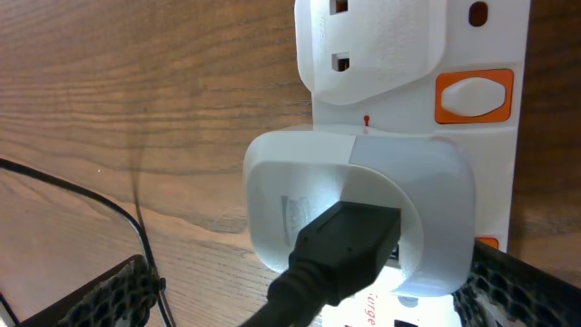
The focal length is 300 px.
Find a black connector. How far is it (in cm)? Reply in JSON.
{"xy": [348, 240], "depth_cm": 5.6}
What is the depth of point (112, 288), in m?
0.074
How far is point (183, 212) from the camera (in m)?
0.199
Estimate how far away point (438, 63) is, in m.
0.088
